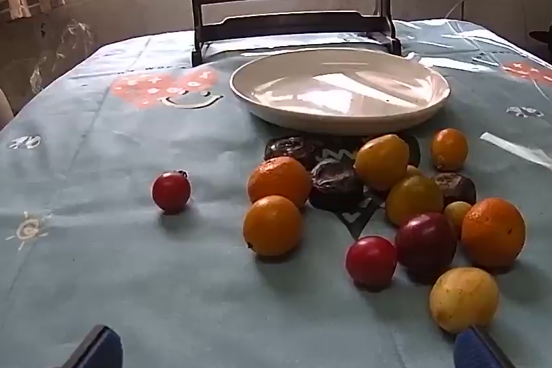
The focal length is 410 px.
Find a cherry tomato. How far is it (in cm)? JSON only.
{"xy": [172, 186], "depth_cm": 30.7}
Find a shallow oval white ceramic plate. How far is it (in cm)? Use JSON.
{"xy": [328, 89], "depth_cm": 49.9}
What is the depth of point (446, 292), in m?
0.20
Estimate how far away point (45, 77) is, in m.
1.08
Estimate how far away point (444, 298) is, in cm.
20.2
